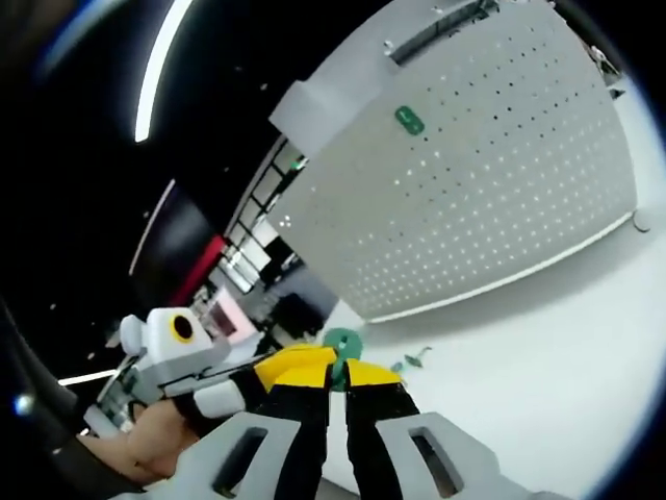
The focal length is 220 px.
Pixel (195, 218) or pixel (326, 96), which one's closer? pixel (195, 218)
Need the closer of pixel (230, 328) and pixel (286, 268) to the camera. pixel (230, 328)
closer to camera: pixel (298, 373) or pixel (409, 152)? pixel (298, 373)
